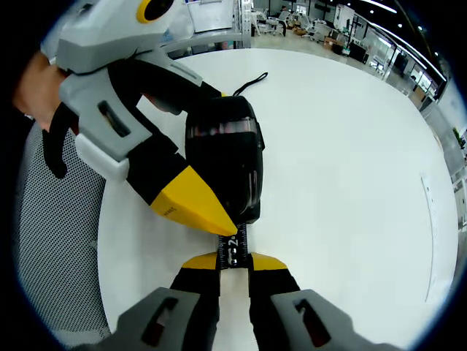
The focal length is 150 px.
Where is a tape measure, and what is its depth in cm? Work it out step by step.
Position in the image: (232, 252)
Endpoints: (218, 247), (247, 245)
Span in the image = √((247 − 218)² + (247 − 245)²) = 29 px
Actual span ≈ 2.2 cm
Distance = focal length × actual span / span in the image = 150 × 2.2 / 29 = 11.4 cm
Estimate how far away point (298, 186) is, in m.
0.15
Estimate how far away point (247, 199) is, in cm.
8.8
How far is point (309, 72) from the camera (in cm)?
25.8
